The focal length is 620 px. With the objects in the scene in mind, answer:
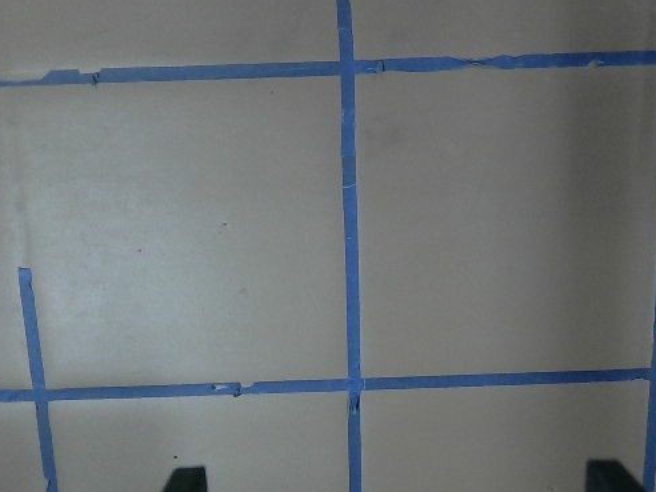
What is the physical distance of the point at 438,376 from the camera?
0.481 m

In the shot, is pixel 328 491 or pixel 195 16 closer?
pixel 195 16

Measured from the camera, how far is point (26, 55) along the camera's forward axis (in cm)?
44.6

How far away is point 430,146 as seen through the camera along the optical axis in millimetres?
452

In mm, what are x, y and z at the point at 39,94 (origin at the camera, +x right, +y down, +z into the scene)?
(-206, -109, 450)

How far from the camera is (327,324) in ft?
1.561

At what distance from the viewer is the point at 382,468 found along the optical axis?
49.5cm

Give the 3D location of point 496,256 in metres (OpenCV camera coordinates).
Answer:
(0.127, 0.008, 0.464)

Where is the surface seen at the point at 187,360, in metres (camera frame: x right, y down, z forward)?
(-0.109, 0.089, 0.482)

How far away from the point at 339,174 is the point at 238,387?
18.3 cm

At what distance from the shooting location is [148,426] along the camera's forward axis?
1.614 ft

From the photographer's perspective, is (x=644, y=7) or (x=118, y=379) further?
(x=118, y=379)

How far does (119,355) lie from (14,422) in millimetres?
102

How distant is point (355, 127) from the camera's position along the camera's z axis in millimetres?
450

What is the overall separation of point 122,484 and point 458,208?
0.344 m

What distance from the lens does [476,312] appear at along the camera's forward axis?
47.2 cm

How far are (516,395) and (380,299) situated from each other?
0.133 metres

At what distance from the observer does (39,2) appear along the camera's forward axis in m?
0.440

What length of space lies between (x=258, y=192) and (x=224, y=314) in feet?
0.317

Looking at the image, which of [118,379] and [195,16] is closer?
[195,16]

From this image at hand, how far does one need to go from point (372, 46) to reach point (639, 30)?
190mm
